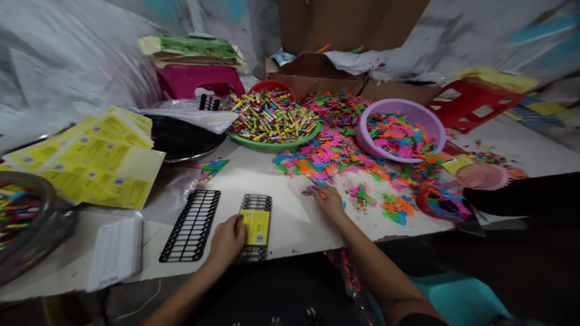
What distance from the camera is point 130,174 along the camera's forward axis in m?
0.370

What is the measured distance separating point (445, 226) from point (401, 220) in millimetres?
156

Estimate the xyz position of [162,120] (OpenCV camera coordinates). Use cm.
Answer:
(-29.3, -13.8, 34.9)

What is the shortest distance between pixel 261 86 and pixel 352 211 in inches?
30.27

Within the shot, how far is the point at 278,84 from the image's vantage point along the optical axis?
0.662 m

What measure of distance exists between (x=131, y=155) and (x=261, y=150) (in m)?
0.342

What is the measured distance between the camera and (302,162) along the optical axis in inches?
21.54

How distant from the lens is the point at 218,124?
382 millimetres

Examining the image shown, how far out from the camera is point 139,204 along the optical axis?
14.94 inches

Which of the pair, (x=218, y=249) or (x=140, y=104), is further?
(x=140, y=104)

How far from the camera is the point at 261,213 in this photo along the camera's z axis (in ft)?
1.303

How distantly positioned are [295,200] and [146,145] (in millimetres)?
454

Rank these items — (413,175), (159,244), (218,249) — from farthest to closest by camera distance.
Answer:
(413,175) > (159,244) > (218,249)

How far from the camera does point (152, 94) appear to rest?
551mm

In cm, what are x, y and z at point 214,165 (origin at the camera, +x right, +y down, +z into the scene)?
(-23.7, 0.8, 49.6)

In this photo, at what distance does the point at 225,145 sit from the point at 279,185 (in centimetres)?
28.4

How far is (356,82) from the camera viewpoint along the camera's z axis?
2.392 feet

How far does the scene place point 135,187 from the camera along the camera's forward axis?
1.226 ft

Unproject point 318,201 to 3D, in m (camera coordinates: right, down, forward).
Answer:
(0.093, 0.134, 0.380)

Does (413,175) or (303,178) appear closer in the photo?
(303,178)

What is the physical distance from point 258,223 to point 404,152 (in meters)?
0.571

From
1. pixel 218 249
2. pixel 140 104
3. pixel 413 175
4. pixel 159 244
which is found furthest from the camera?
pixel 413 175

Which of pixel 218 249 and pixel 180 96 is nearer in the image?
pixel 218 249
